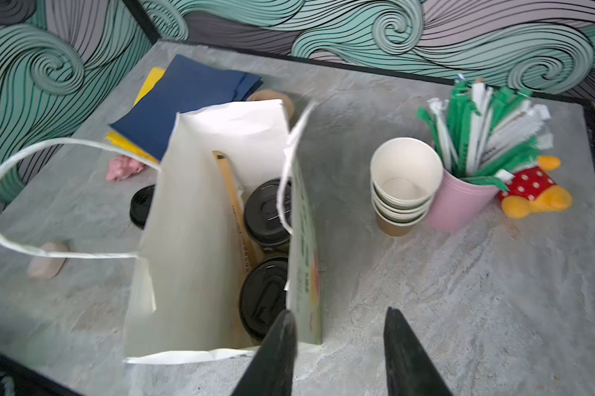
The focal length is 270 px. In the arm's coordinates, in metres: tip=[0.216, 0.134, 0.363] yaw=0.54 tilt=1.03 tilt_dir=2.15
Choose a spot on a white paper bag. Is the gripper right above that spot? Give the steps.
White paper bag: at (182, 322)
Going straight down, the gripper lands at: (351, 344)
Offset right in the picture ≈ -0.146 m
Offset up in the picture ≈ 0.014 m
Picture right, in the arm's axes = (cos(yaw), sin(yaw)) = (cos(0.54), sin(0.54)) = (0.858, 0.514)
Picture up, in the arm's axes = (-sin(yaw), cos(yaw)) = (-0.514, 0.858)
Move = offset right · picture right + offset up · picture up = -0.146 · (0.858, 0.514) + 0.014 · (-0.514, 0.858) = (-0.132, -0.063) m
New position = tip + move = (0.216, 0.134) + (-0.132, -0.063) = (0.084, 0.071) m
Length of the move = √((-0.132)² + (-0.063)²) = 0.146 m
Lined up (within 0.02 m)? 0.146 ≥ 0.02, so no
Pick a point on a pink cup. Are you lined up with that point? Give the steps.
Pink cup: at (461, 199)
Going straight down, the gripper lands at: (351, 344)
Offset right in the picture ≈ 0.156 m
Offset up in the picture ≈ 0.156 m
Picture right, in the arm's axes = (cos(yaw), sin(yaw)) = (cos(0.54), sin(0.54)) = (0.858, 0.514)
Picture up, in the arm's axes = (-sin(yaw), cos(yaw)) = (-0.514, 0.858)
Move = offset right · picture right + offset up · picture up = 0.156 · (0.858, 0.514) + 0.156 · (-0.514, 0.858) = (0.054, 0.214) m
New position = tip + move = (0.216, 0.134) + (0.054, 0.214) = (0.270, 0.348) m
Length of the move = √(0.054² + 0.214²) = 0.221 m
Lined up (within 0.02 m)? 0.221 ≥ 0.02, so no
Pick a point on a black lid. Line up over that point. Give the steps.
Black lid: at (263, 296)
Going straight down, the gripper lands at: (351, 344)
Offset right in the picture ≈ -0.094 m
Offset up in the picture ≈ 0.042 m
Picture right, in the arm's axes = (cos(yaw), sin(yaw)) = (cos(0.54), sin(0.54)) = (0.858, 0.514)
Picture up, in the arm's axes = (-sin(yaw), cos(yaw)) = (-0.514, 0.858)
Move = offset right · picture right + offset up · picture up = -0.094 · (0.858, 0.514) + 0.042 · (-0.514, 0.858) = (-0.102, -0.012) m
New position = tip + move = (0.216, 0.134) + (-0.102, -0.012) = (0.114, 0.122) m
Length of the move = √((-0.102)² + (-0.012)²) = 0.103 m
Lined up before the move (within 0.02 m)? 0.103 ≥ 0.02, so no
